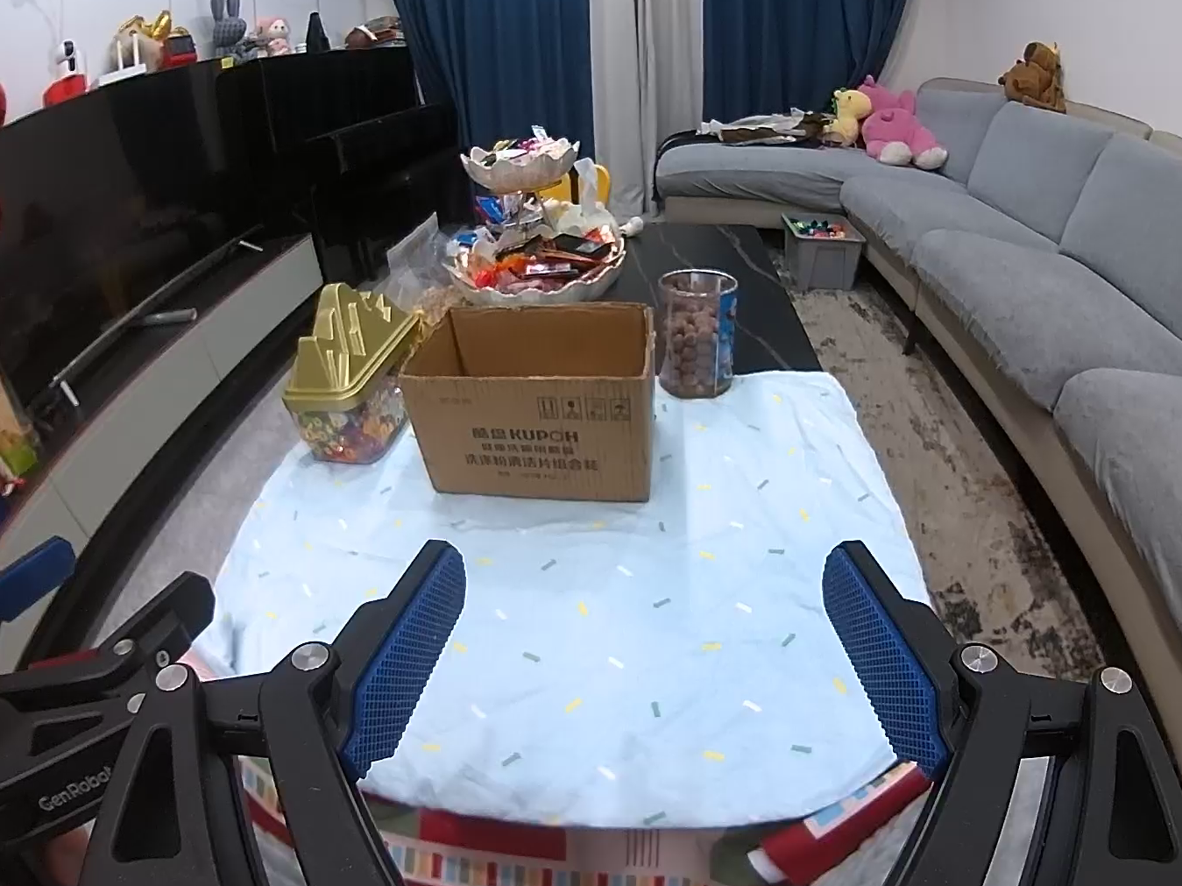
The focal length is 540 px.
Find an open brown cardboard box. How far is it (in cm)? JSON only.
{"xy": [541, 401], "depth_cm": 46.6}
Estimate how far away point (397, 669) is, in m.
0.082
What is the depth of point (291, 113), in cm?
154.8
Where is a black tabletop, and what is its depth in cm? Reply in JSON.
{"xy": [771, 328], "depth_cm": 84.3}
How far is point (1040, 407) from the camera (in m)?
0.831
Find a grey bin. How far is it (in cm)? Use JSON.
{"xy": [821, 244], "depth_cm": 181.1}
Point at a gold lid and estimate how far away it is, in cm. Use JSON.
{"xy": [352, 375], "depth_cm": 55.1}
